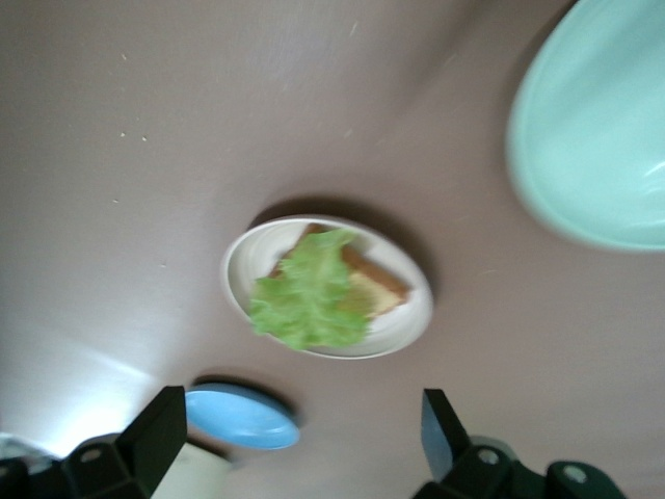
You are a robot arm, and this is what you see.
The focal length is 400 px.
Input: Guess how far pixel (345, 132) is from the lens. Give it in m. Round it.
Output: 0.29 m
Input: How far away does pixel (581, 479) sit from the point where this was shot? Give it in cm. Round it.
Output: 9 cm
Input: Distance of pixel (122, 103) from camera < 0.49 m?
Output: yes
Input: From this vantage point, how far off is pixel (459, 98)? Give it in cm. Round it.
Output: 25 cm
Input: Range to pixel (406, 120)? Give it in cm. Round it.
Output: 27 cm
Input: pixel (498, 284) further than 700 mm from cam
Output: no
